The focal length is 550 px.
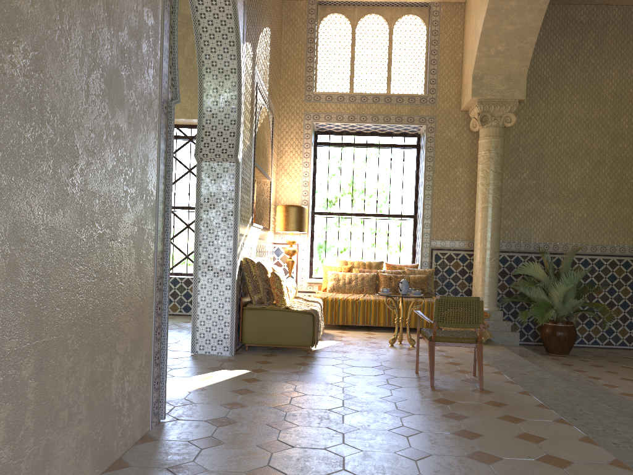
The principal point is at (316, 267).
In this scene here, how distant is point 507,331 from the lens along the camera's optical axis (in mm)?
12427

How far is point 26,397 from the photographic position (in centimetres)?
303

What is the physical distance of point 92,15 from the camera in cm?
363

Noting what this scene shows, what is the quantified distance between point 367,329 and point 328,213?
365 centimetres

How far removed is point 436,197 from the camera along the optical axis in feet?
44.5

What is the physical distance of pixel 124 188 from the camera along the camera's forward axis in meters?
4.27

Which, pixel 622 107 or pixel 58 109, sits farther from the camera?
pixel 622 107

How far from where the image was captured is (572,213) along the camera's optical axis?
13.4 metres

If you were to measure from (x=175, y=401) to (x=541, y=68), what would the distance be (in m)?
12.0

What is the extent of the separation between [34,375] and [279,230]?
9.74 meters

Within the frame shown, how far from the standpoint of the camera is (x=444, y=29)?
13.5 metres

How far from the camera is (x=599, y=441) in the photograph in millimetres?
5225

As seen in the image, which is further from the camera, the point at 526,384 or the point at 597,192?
the point at 597,192

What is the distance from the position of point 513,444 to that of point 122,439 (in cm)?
346

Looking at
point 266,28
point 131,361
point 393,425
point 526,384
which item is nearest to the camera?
point 131,361

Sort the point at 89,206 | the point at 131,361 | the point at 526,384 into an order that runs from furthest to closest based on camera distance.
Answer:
the point at 526,384 → the point at 131,361 → the point at 89,206

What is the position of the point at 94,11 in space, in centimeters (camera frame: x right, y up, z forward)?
(-148, 171, 366)

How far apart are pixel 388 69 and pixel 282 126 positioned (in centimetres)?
305

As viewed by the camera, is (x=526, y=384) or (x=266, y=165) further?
(x=266, y=165)

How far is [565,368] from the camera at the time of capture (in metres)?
9.80

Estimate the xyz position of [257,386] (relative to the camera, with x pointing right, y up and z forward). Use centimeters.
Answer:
(-74, -149, 686)

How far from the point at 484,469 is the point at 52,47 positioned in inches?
168

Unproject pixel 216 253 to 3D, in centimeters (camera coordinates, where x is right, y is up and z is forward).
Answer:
(-161, 24, 879)
